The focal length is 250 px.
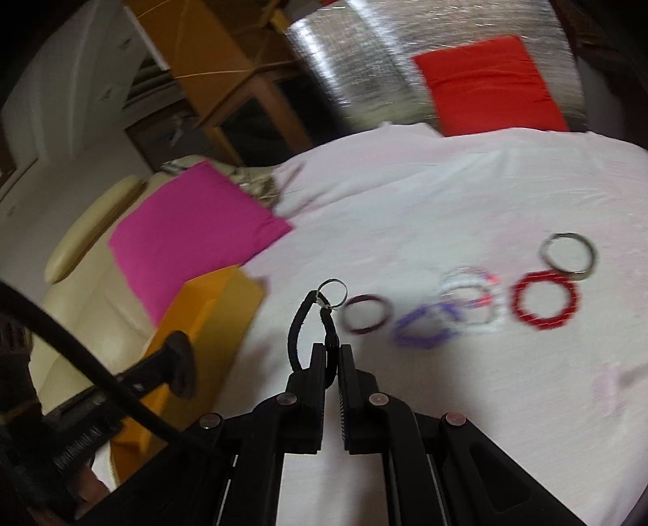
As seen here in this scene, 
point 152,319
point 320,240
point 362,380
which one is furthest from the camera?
point 152,319

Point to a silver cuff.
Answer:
(569, 257)

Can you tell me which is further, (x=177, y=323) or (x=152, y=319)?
(x=152, y=319)

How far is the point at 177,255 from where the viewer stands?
17.80 inches

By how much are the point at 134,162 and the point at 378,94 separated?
4414 millimetres

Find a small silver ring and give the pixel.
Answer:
(332, 292)

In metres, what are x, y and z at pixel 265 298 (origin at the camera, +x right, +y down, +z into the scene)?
(-0.091, 0.020, 0.353)

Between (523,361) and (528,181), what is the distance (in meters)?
0.271

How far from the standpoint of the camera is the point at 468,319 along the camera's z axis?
0.182 m

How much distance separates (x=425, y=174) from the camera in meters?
0.401

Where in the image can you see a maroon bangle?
[367,314]

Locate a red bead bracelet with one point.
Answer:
(543, 300)

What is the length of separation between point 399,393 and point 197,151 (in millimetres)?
4856

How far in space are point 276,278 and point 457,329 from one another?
0.274m

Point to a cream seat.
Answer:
(85,291)

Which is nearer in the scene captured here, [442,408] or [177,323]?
[442,408]

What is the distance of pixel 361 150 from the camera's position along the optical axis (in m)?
0.507

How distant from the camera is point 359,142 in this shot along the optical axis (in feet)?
1.727

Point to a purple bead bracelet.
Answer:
[425,326]

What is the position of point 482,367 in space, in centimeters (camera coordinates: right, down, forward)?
(11.3, 6.0, 14.8)

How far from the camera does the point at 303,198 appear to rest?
1.879 feet

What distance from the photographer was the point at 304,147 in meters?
0.823

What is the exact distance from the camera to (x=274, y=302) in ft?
1.098
